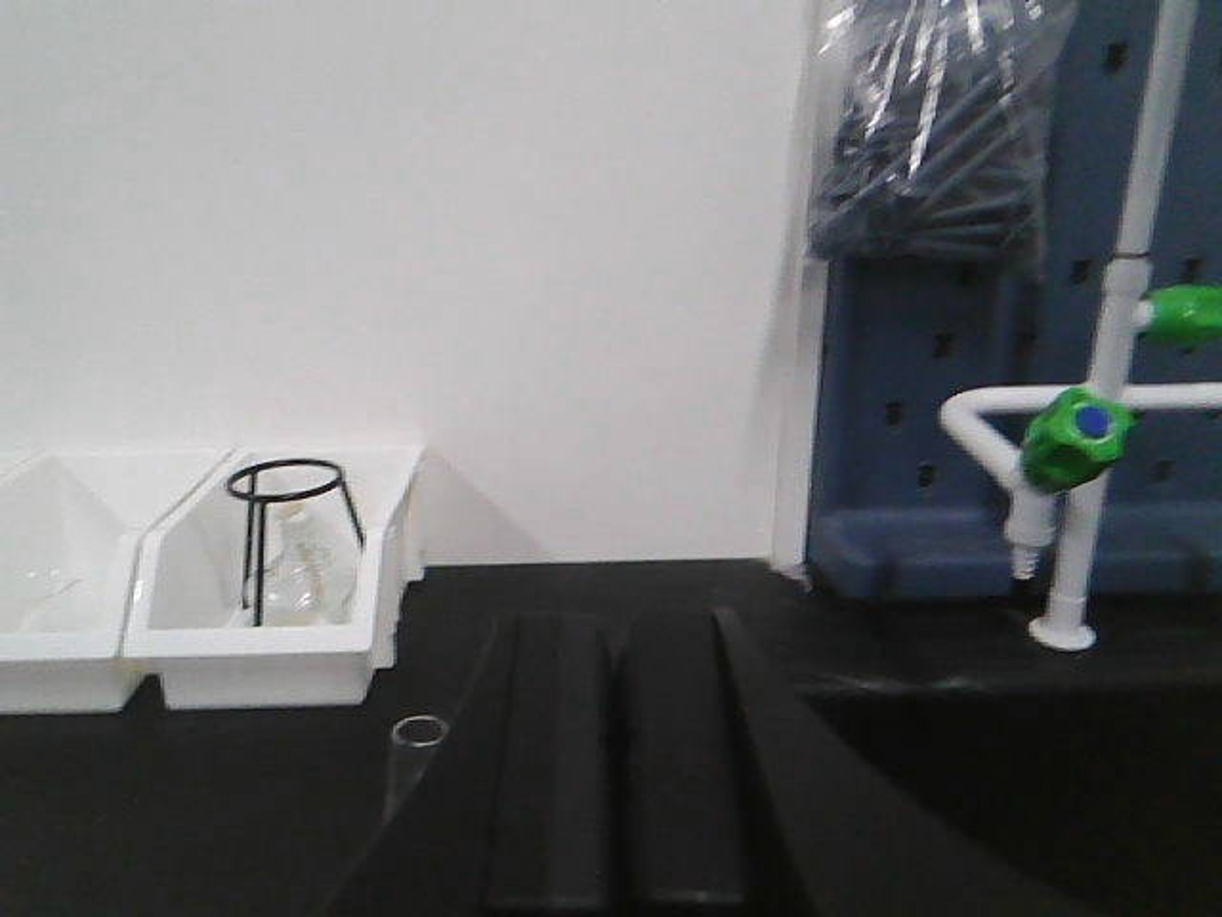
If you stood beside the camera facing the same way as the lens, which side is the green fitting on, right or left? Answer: right
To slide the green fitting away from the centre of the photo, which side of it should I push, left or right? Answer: left
